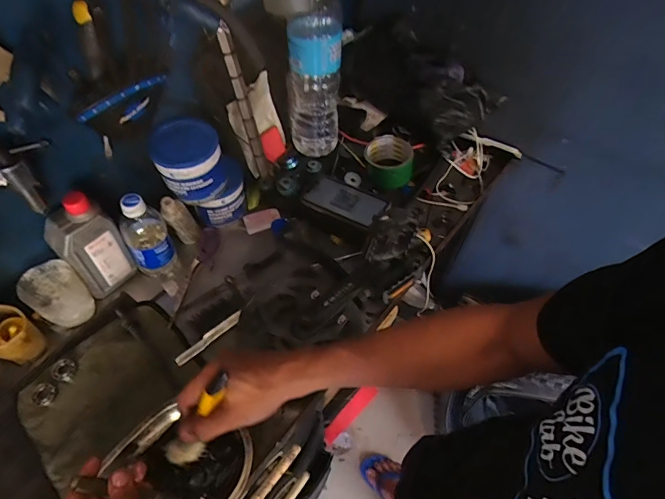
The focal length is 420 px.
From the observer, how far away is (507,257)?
1080 millimetres

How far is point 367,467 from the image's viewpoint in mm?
1298

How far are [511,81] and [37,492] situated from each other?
965mm

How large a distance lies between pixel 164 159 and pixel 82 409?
14.57 inches

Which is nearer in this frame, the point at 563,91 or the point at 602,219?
the point at 563,91

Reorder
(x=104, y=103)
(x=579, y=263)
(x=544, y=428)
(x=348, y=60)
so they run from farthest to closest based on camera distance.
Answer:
1. (x=579, y=263)
2. (x=348, y=60)
3. (x=104, y=103)
4. (x=544, y=428)

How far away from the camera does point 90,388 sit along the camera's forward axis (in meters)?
0.60

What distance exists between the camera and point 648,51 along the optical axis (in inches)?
24.09

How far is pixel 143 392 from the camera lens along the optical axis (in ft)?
1.98

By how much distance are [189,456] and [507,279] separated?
0.92m

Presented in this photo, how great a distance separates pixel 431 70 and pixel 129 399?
746 millimetres

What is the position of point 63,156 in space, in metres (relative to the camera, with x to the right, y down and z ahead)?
(-0.359, -0.125, 0.565)

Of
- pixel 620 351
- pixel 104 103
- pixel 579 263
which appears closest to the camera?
pixel 620 351

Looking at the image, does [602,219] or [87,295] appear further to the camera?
[602,219]

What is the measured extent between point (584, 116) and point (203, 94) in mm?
657

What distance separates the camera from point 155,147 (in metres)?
0.62

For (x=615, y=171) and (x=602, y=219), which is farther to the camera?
(x=602, y=219)

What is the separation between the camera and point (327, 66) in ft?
2.27

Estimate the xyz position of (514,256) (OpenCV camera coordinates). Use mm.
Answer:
(455, 17, 1061)

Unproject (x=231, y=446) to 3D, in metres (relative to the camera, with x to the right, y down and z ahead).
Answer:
(-0.128, 0.251, 0.540)

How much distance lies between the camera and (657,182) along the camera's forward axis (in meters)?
0.79

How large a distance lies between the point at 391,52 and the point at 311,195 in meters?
0.32

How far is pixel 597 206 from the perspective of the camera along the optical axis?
870 millimetres
